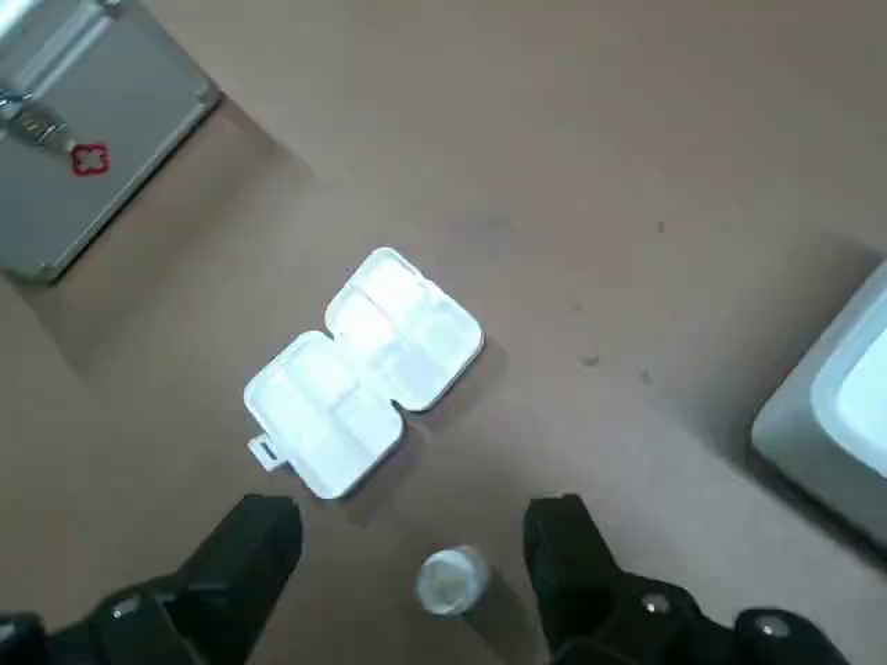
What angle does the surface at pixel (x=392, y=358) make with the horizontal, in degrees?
5 deg
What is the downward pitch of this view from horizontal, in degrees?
66 deg
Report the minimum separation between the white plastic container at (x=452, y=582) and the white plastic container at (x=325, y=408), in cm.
7.3 cm
